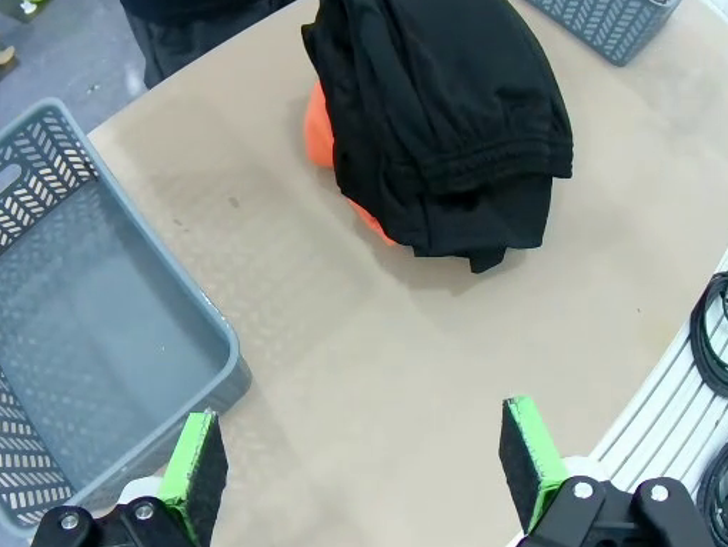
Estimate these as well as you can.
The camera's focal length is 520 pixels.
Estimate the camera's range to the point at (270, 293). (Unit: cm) Roughly 46.2 centimetres
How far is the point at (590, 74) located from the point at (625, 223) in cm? Roughly 20.7 centimetres
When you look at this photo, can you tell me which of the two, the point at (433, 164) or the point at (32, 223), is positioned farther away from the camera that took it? The point at (32, 223)
